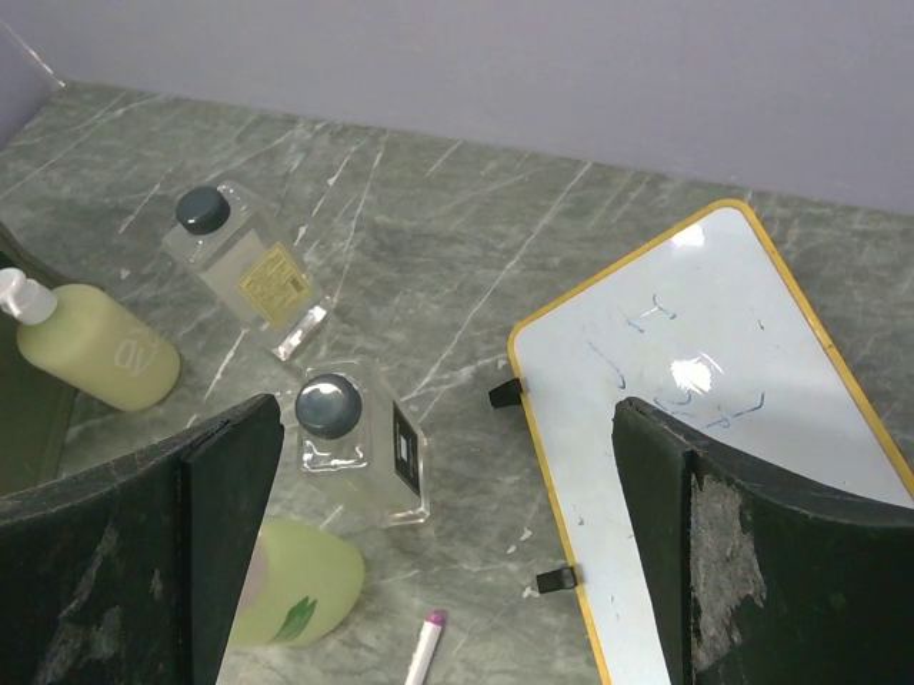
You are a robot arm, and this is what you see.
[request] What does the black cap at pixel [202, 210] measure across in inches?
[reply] 1.4
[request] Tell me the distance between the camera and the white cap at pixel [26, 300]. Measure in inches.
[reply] 16.1
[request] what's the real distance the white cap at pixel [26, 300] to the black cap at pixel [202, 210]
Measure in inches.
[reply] 6.0
